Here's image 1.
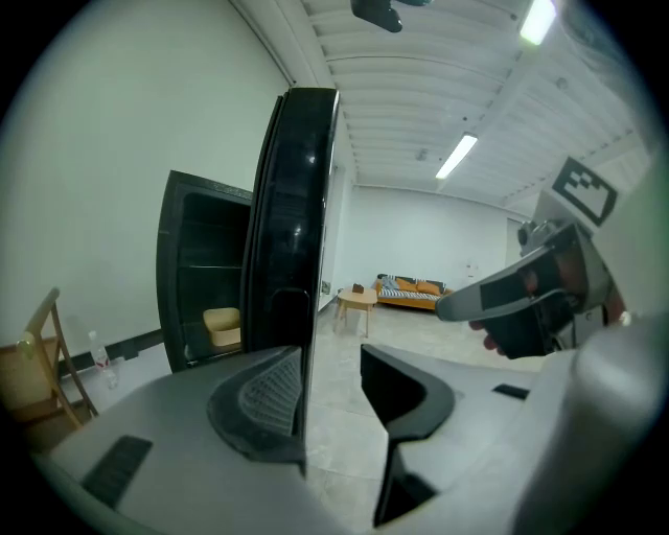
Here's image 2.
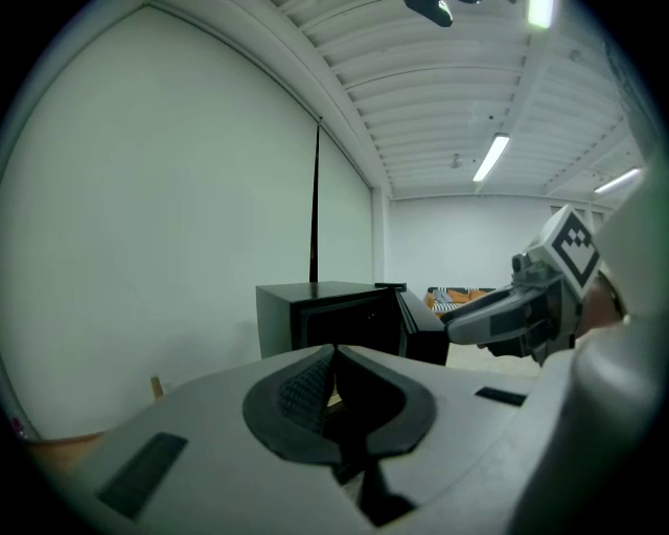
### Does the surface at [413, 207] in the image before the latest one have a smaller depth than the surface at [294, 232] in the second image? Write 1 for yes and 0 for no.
0

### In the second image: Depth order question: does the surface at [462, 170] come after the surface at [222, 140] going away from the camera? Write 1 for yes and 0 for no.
1

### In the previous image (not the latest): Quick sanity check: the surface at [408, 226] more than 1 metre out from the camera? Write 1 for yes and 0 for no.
1

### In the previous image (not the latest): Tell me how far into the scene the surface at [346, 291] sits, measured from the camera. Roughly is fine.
Approx. 2.2 metres

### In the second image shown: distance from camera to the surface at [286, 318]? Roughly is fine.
Approx. 0.3 metres

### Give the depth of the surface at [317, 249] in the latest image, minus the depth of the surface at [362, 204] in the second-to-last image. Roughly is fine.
-2.3 metres

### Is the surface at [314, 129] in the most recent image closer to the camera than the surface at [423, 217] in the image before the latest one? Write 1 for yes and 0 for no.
1

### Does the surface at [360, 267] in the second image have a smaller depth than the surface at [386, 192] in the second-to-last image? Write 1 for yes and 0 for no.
1

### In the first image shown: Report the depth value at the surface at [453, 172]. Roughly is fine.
Approx. 2.4 metres

